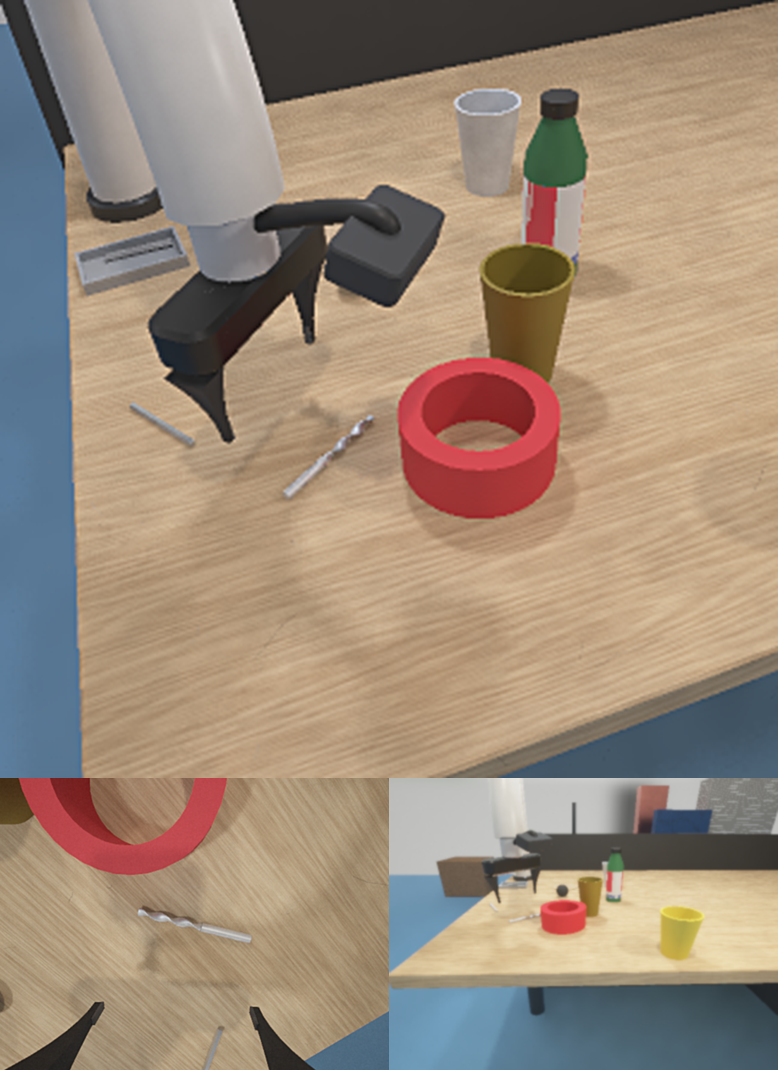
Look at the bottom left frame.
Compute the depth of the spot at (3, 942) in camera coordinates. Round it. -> The spot at (3, 942) sits about 20 cm away.
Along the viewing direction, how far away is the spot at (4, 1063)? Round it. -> The spot at (4, 1063) sits about 24 cm away.
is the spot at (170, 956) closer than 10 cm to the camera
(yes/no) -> no
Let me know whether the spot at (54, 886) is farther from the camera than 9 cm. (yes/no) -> yes
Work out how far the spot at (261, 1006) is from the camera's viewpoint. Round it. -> About 21 cm from the camera.
